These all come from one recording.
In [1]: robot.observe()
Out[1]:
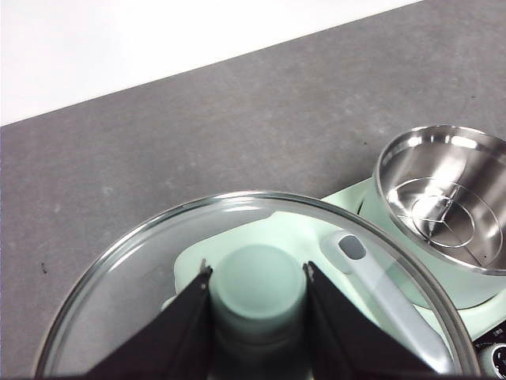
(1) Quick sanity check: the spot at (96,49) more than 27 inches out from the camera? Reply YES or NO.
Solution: NO.
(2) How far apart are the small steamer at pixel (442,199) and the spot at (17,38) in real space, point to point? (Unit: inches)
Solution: Roughly 22.3 inches.
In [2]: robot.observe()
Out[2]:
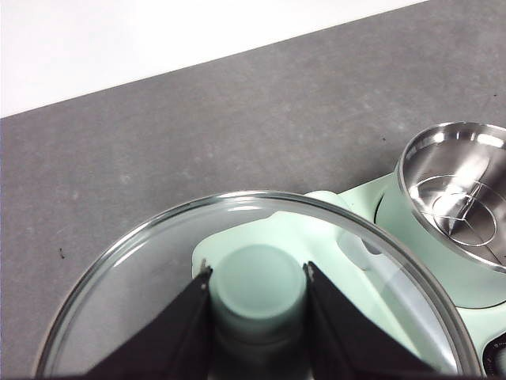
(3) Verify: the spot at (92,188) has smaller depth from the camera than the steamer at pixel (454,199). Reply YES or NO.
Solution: NO.
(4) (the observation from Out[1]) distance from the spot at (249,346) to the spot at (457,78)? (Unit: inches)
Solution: Roughly 26.8 inches.
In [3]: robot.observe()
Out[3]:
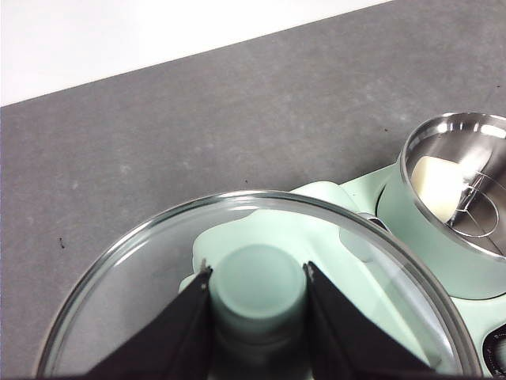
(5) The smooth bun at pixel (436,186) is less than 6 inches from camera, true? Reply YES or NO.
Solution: NO.
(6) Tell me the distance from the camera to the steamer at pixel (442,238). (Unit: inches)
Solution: Roughly 11.2 inches.
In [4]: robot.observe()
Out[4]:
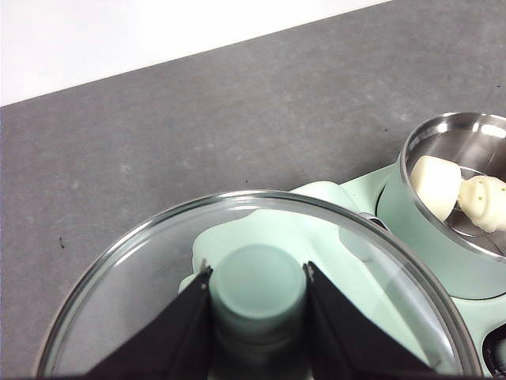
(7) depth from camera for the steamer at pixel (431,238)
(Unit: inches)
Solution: Roughly 11.6 inches.
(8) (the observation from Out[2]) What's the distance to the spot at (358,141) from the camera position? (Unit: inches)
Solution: Roughly 20.9 inches.
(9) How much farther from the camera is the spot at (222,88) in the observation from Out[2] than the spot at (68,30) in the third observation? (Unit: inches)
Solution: 3.5 inches.
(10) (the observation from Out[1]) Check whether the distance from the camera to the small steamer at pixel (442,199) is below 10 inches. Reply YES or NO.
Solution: NO.
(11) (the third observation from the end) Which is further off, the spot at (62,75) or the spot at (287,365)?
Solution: The spot at (62,75).
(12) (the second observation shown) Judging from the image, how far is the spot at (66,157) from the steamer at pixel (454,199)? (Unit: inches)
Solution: Roughly 19.5 inches.
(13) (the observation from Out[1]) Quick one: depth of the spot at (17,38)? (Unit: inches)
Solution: Roughly 18.9 inches.
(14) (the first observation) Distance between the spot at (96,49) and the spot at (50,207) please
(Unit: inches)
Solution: Roughly 9.7 inches.
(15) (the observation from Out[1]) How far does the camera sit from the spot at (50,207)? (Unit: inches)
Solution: Roughly 18.4 inches.
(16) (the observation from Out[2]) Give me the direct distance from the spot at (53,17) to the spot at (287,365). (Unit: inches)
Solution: Roughly 21.7 inches.
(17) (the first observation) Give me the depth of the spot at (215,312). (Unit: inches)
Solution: Roughly 4.0 inches.
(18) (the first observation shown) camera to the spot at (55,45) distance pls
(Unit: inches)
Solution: Roughly 20.1 inches.
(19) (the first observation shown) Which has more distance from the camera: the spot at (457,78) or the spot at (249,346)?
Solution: The spot at (457,78).
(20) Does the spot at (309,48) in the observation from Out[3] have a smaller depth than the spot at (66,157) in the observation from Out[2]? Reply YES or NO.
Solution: NO.
